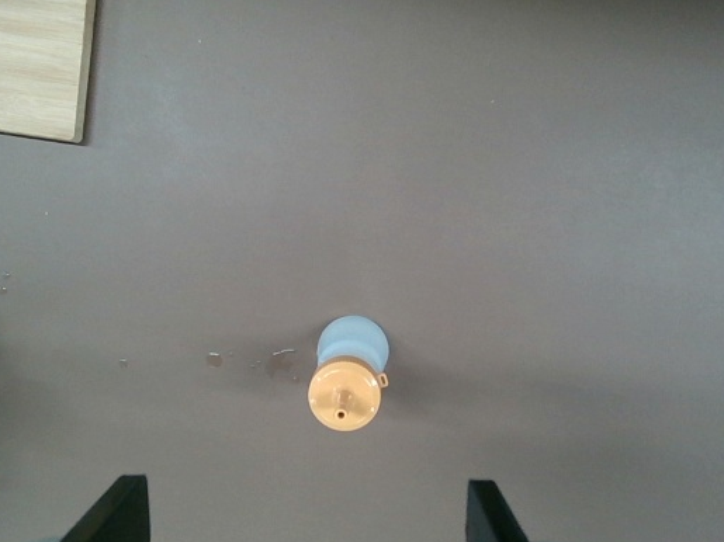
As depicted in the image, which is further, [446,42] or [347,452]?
[347,452]

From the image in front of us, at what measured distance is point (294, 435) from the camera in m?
0.559

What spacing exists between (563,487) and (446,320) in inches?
8.40

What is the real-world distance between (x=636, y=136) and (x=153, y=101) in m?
0.466

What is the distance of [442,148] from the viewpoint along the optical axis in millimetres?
530

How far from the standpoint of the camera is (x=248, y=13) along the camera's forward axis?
0.525m

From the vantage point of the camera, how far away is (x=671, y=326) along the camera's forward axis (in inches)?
21.15

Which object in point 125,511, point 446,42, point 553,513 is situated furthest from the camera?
point 553,513

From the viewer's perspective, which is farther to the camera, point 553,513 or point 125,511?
point 553,513

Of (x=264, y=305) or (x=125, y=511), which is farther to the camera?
(x=264, y=305)

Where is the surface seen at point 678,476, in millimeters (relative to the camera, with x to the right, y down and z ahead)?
(322, 210, 549)

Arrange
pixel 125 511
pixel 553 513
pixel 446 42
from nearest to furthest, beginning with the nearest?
pixel 125 511, pixel 446 42, pixel 553 513

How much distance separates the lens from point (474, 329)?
54.4 cm

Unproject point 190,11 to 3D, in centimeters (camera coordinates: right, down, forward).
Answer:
(-16.5, -25.0, 52.7)

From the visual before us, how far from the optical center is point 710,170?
524 mm

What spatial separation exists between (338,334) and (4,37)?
0.429 metres

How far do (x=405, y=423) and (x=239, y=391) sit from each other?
0.175 metres

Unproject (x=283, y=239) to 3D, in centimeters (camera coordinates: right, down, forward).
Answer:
(-7.9, -3.1, 54.2)

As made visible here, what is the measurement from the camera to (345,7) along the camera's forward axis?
0.522 m

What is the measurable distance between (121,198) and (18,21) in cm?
18.8

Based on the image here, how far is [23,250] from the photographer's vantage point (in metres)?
0.552

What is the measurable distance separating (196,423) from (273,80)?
1.172 ft

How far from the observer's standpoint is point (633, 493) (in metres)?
0.552
